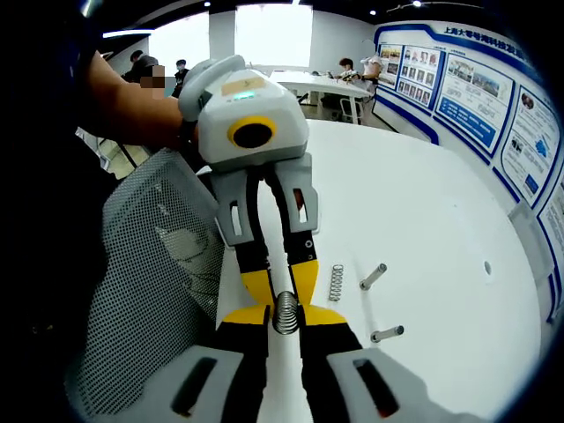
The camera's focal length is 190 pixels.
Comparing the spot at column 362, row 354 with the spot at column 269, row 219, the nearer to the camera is the spot at column 362, row 354.
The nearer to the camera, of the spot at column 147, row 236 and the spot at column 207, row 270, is the spot at column 147, row 236.
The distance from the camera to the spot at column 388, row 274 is 24.9 cm.
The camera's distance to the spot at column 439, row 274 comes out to 24.1 cm.
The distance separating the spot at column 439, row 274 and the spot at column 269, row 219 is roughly 33.3 cm.
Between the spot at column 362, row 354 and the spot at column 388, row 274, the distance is 24.4 cm.
